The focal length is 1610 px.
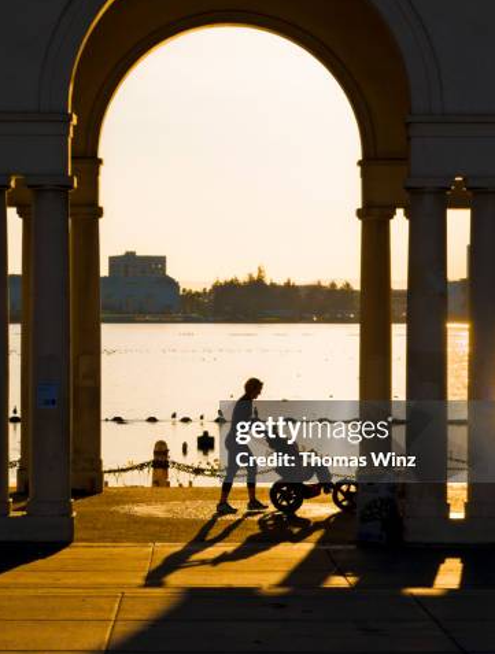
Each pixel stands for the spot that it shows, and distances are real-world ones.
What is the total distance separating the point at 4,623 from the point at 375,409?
14.7m

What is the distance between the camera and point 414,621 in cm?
1575

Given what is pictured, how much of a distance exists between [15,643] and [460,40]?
1156 cm

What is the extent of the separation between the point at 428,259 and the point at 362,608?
7148 millimetres

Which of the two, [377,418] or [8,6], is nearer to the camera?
[8,6]

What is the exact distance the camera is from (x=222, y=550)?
2177 centimetres

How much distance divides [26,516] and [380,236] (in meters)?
10.0

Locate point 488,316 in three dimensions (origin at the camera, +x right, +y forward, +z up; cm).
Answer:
(337, 2257, 15)

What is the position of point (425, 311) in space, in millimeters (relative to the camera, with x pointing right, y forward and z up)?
(2465, 22330, 209)

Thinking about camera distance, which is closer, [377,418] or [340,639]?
[340,639]

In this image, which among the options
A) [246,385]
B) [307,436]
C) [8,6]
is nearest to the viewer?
[8,6]

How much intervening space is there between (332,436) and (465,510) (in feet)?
41.0

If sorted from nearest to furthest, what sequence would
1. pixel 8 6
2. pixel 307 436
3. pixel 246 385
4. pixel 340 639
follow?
pixel 340 639 → pixel 8 6 → pixel 246 385 → pixel 307 436

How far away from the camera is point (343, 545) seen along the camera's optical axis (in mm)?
22348

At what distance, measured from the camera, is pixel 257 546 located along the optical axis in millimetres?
22285

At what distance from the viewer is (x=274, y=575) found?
19550 mm

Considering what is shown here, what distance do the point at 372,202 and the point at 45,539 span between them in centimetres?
1000

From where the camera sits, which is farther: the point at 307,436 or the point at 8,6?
the point at 307,436

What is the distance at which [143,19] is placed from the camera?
2806 centimetres

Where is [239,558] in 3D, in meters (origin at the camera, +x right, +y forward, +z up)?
(-0.11, 21.05, -3.01)

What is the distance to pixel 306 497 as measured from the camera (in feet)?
84.2

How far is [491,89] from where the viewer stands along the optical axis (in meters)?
22.2

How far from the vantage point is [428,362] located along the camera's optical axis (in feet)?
73.1
